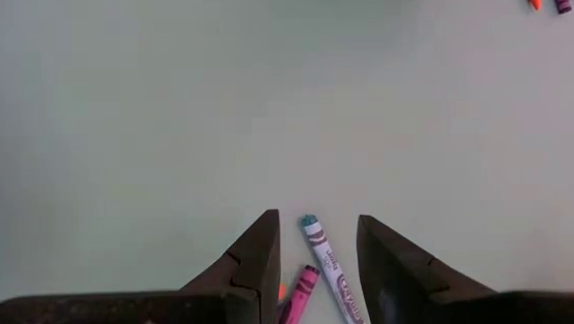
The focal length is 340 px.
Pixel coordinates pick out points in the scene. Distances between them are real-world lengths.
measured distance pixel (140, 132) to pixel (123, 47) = 4.3 cm.
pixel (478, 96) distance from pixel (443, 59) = 3.8 cm.
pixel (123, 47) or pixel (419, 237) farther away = Pixel (419, 237).
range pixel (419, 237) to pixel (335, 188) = 6.3 cm.
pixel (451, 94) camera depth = 23.4 cm.
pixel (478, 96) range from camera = 24.3 cm.
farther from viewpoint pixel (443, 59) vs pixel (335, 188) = Pixel (443, 59).
